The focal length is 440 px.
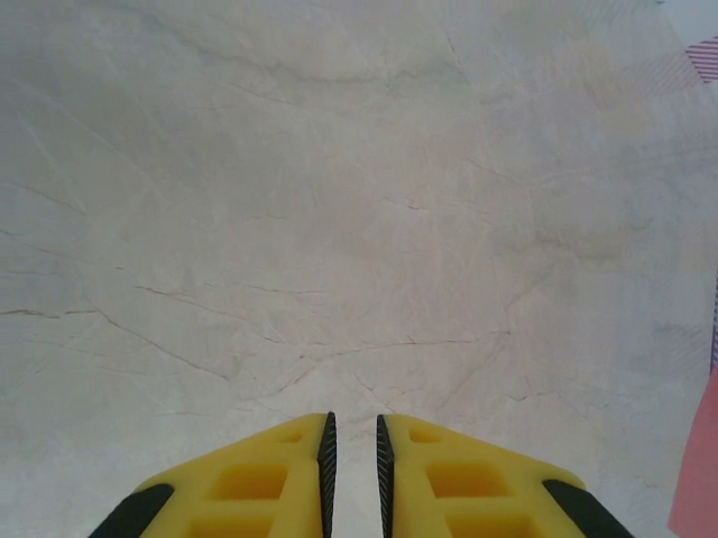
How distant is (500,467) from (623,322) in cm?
44.6

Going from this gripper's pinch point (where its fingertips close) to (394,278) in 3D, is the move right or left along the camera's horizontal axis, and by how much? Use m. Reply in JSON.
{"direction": "right", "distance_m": 0.023}

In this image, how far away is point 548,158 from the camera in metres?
0.356

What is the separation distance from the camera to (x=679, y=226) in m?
0.537

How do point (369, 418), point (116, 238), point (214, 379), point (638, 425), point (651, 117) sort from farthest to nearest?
point (651, 117), point (638, 425), point (369, 418), point (214, 379), point (116, 238)

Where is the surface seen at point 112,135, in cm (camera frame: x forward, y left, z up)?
(16.8, 9.2, 5.2)

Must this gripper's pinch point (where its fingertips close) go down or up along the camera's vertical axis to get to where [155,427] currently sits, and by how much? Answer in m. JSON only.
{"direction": "down", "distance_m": 0.028}

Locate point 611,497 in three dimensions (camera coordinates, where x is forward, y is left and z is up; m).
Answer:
(0.418, -0.249, -0.217)

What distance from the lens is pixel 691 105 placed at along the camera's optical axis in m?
0.568

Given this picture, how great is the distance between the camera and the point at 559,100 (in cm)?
36.8

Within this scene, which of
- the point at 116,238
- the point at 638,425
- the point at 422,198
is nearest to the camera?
the point at 116,238

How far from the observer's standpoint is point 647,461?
46.9 centimetres

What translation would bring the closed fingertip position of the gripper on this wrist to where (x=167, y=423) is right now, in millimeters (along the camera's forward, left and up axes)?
(86, 76, -27)

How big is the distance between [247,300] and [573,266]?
298mm

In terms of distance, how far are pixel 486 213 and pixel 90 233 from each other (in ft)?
0.786

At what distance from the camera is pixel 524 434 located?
33.1 centimetres

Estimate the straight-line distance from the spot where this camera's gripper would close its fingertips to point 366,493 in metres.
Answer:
0.171

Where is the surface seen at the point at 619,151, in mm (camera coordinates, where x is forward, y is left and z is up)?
(437, -268, 119)

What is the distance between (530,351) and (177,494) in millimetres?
320

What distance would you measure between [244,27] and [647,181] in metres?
0.468

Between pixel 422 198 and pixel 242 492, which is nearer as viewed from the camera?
pixel 242 492

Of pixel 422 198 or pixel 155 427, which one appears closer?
pixel 155 427

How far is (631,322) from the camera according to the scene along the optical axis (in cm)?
44.9

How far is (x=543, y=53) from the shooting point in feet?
1.162

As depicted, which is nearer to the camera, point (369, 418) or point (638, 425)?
point (369, 418)

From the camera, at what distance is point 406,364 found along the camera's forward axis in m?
0.258

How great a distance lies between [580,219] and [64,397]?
0.393m
